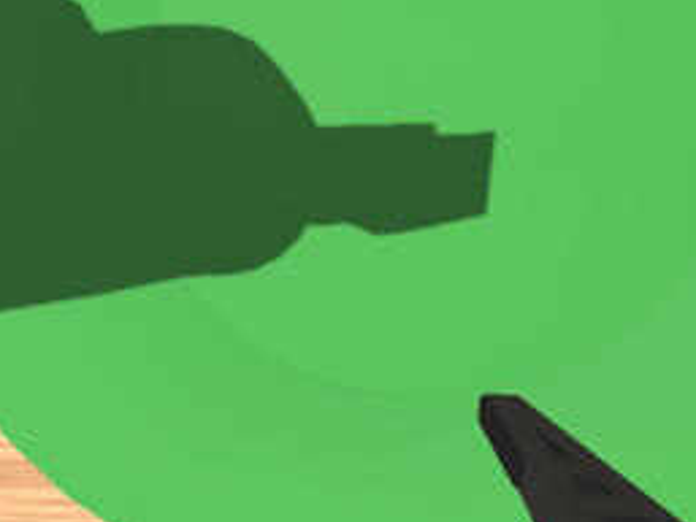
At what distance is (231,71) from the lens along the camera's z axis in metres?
0.165

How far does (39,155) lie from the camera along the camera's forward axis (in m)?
0.156

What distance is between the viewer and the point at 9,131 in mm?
151

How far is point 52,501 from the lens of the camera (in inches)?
7.99

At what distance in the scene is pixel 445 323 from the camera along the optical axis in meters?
0.201

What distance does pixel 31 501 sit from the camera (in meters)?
0.201
